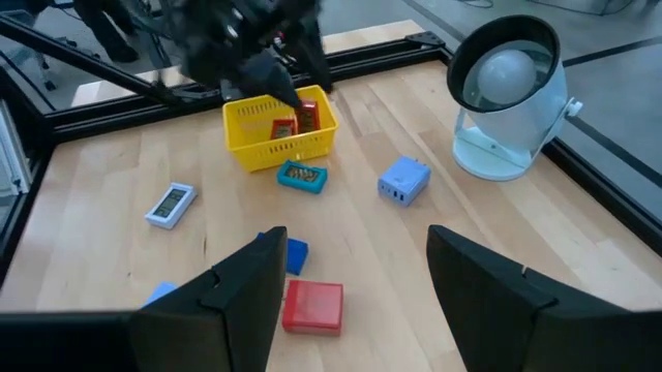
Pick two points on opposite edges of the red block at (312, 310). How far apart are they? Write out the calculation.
Real size ≈ 4.8 cm
Edge pixels: (310, 333), (315, 282)
Size in the image = √((315 − 310)² + (333 − 282)²) = 51 px
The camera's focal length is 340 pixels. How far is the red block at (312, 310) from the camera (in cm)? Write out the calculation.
Distance from the camera = focal length × real size ÷ size in the image = 340 × 4.8 ÷ 51 = 32.0 cm
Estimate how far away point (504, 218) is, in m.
0.407
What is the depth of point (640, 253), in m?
0.364
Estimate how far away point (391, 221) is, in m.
0.414
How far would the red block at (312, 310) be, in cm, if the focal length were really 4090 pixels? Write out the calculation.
Distance from the camera = focal length × real size ÷ size in the image = 4090 × 4.8 ÷ 51 = 384.9 cm
